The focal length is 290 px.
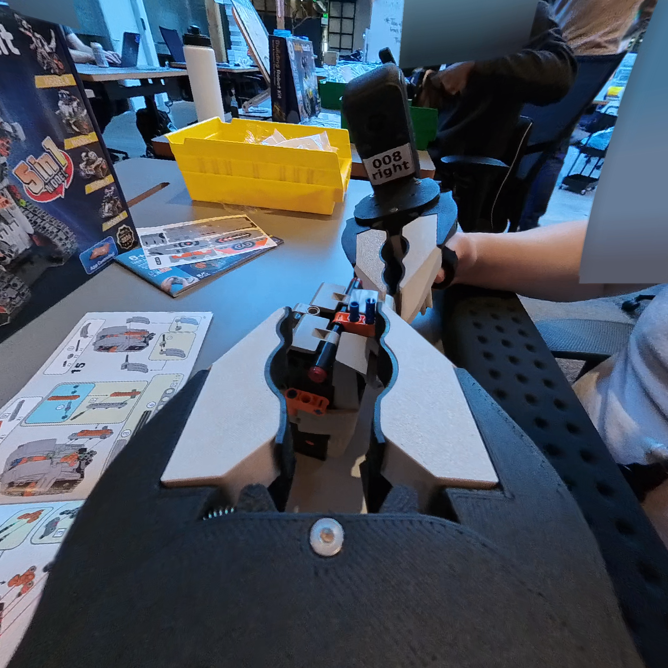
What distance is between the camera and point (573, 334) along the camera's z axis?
1.566 feet

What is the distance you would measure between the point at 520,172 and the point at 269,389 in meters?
1.43

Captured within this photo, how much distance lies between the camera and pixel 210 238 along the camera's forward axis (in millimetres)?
437

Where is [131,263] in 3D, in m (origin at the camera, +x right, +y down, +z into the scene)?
(-0.254, -0.089, 0.366)

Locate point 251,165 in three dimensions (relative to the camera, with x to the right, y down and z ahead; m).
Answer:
(-0.136, -0.279, 0.483)

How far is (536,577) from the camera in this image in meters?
0.05

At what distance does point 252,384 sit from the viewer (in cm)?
8.8

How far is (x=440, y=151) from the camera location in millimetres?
1036

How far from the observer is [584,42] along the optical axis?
88.5 centimetres

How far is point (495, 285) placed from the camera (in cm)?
34.2

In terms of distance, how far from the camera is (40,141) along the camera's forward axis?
0.27 meters

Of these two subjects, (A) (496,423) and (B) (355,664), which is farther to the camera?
(A) (496,423)

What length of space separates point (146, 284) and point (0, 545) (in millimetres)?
265

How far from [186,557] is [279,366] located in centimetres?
6.0

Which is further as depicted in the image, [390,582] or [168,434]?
[168,434]

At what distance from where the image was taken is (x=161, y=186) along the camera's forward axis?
1.920ft

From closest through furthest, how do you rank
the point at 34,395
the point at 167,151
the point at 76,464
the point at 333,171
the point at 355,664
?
the point at 355,664 → the point at 76,464 → the point at 34,395 → the point at 333,171 → the point at 167,151

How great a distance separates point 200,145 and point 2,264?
33.1 cm

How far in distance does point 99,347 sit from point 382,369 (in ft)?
0.94

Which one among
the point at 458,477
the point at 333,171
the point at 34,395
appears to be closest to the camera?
the point at 458,477

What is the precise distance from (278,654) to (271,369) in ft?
0.22

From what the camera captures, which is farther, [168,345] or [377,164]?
[168,345]

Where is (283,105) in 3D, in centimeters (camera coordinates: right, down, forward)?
(-17.5, -79.6, 101.7)
